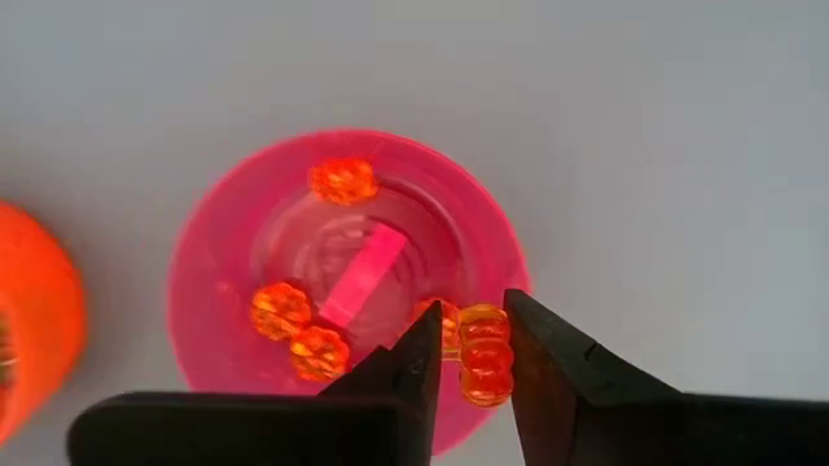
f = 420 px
(1) Please state whether the orange translucent pumpkin bead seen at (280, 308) is down or up from the pink bowl seen at (266, 234) in the image frame.
[1] down
[2] up
Solution: [1]
(2) Can you confirm whether the orange translucent pumpkin bead is narrower than 6 centimeters?
[1] Yes
[2] No
Solution: [1]
(3) Would the orange translucent pumpkin bead need to be nudged right or left to be horizontally centred in the image?
[1] right
[2] left
Solution: [1]
